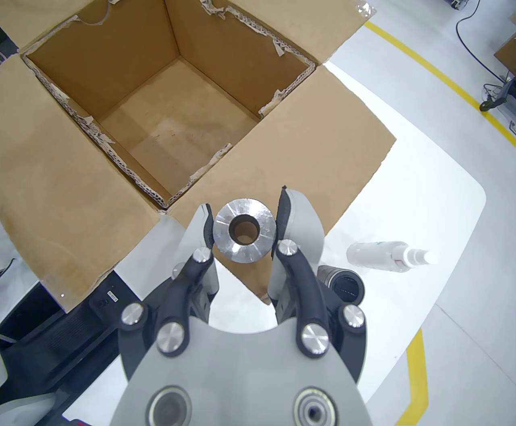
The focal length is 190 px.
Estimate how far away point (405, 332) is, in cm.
29.3
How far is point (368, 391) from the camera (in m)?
0.27
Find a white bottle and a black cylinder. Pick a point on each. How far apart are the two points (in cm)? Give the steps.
White bottle: pixel (378, 254), depth ≈ 24.6 cm
Black cylinder: pixel (342, 282), depth ≈ 24.9 cm
Difference across the image ≈ 6.1 cm
Depth difference = 24.9 - 24.6 = 0.3 cm
Straight-line distance = √(difference across the image² + depth difference²) = √(6.1² + 0.3²) = 6.1 cm
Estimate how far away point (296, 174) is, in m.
0.18
